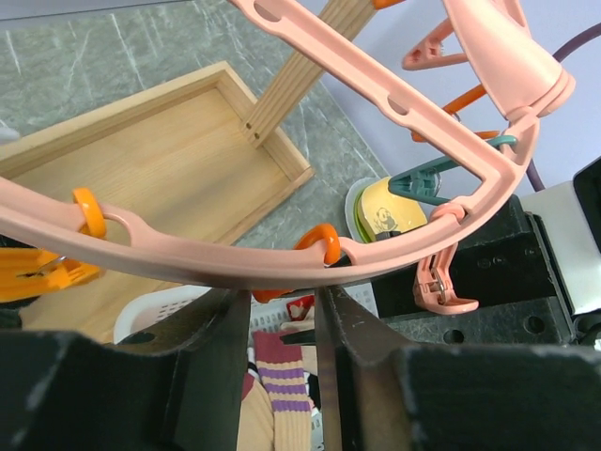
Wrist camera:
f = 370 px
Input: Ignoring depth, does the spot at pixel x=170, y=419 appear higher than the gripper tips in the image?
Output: no
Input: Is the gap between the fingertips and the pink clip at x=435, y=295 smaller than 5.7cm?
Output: no
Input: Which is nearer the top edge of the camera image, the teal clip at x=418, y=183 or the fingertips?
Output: the teal clip at x=418, y=183
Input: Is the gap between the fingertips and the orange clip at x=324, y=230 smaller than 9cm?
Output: yes
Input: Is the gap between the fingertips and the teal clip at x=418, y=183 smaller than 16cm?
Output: yes
